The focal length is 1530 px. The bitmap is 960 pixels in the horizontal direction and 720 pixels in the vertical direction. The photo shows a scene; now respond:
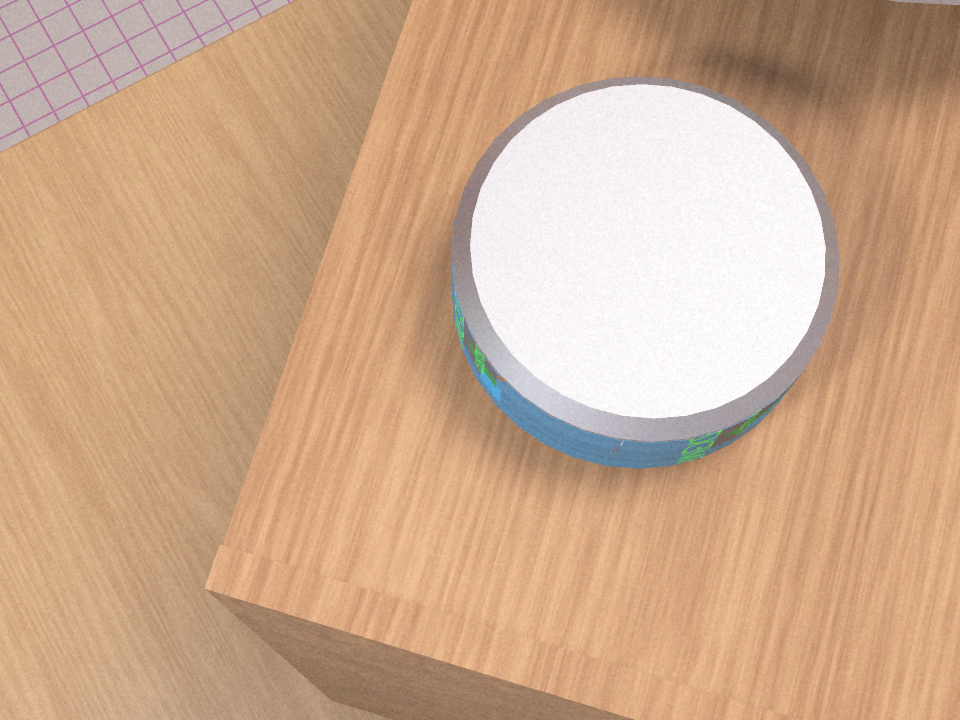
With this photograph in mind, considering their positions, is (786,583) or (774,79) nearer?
(786,583)

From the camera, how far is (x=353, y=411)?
0.355 meters

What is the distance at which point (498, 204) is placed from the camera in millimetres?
333

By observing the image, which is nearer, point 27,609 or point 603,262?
point 603,262

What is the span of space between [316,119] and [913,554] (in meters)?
0.486

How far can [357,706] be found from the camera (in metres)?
0.666

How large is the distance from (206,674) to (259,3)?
3.047 ft

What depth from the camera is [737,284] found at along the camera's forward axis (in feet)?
1.077

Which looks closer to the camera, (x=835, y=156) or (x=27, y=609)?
(x=835, y=156)

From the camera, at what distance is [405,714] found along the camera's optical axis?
0.609 meters

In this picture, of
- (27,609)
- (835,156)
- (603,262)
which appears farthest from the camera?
(27,609)

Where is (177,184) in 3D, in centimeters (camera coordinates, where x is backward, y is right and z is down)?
(-75.6, -15.0, -8.7)

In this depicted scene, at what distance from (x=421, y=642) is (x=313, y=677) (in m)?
0.224

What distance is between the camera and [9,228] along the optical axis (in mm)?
749

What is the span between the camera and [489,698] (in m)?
0.401

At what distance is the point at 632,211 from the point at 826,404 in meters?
0.069

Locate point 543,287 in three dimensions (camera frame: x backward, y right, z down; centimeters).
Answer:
(-32.7, 1.4, -1.6)

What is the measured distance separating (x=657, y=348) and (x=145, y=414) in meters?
0.445

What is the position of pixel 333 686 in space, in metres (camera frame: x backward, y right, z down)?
(-0.570, -0.055, 0.122)

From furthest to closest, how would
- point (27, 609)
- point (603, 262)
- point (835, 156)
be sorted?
point (27, 609) > point (835, 156) > point (603, 262)

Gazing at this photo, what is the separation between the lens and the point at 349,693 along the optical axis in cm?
58.4

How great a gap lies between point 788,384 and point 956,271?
0.227 ft

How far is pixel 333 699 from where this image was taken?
2.200 feet
